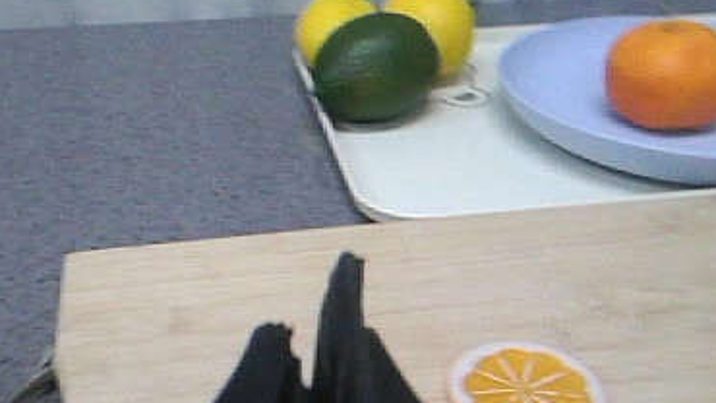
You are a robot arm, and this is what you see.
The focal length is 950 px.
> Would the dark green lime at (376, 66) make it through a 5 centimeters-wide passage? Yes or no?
No.
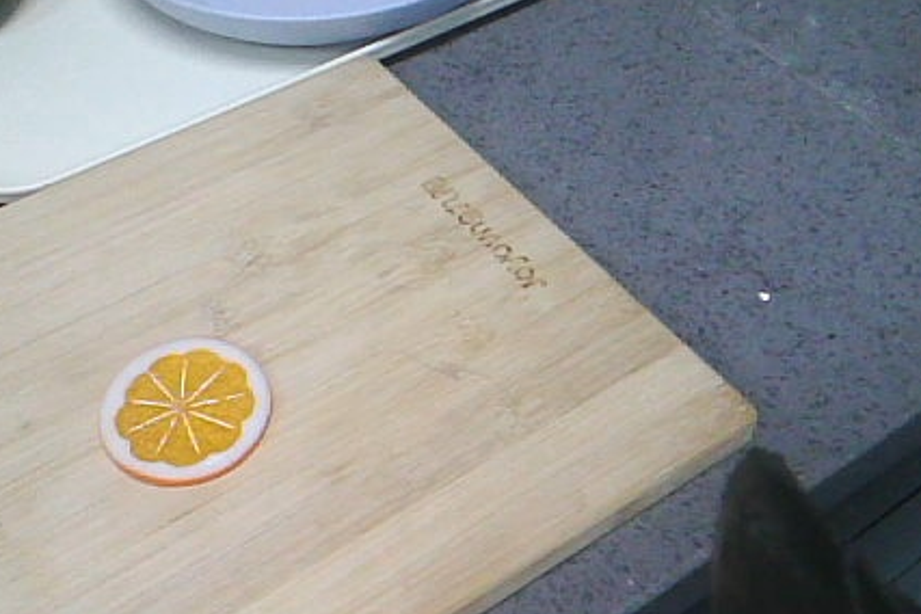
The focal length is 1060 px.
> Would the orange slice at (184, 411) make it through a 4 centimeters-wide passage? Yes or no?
No.
